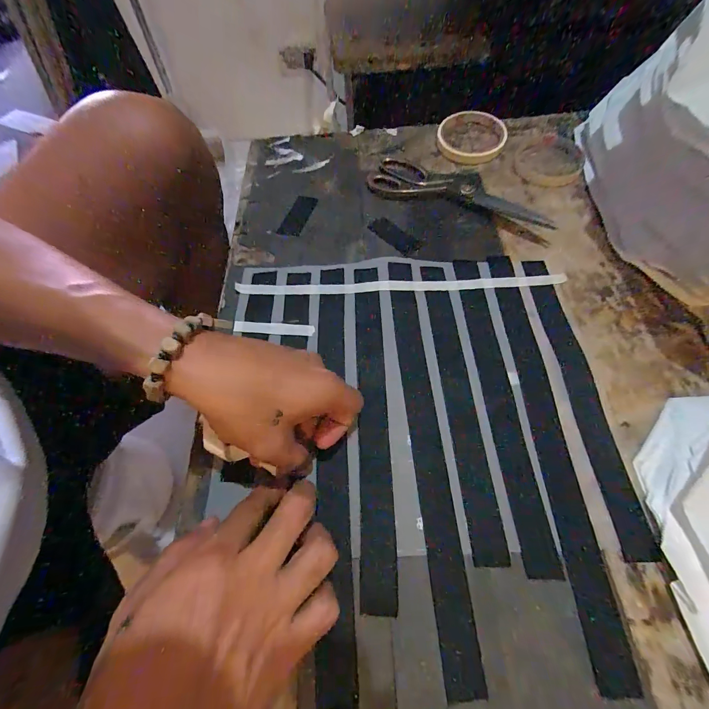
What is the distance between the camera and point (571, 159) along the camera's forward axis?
1.433ft

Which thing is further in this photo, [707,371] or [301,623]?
[707,371]

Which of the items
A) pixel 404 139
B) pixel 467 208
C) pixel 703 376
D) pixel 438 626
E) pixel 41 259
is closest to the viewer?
pixel 41 259

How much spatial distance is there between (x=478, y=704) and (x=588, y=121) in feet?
2.031

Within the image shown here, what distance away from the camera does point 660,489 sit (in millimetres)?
256

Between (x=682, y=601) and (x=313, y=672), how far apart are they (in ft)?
0.791

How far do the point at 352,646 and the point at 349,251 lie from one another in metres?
0.345

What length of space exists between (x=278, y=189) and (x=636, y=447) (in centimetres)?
45.6

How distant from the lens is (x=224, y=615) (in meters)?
0.173

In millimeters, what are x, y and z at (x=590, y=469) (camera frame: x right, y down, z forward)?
(185, 91, 270)

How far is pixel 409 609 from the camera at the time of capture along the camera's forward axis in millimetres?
231

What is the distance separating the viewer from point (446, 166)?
1.467ft

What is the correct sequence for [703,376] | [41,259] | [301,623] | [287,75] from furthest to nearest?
[287,75] > [703,376] > [41,259] > [301,623]

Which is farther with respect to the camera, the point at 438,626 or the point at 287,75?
the point at 287,75

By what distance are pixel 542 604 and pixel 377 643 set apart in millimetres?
112

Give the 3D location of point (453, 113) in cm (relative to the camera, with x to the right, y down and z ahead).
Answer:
(13.8, -33.7, 48.1)

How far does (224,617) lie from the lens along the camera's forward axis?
17.3cm

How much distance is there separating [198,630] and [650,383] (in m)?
0.381

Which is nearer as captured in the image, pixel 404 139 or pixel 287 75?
pixel 404 139

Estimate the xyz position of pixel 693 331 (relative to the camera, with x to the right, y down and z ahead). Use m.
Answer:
(0.318, -0.022, 0.322)

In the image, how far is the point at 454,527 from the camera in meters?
0.257

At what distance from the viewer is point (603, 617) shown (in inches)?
8.89

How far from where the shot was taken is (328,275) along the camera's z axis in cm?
37.4
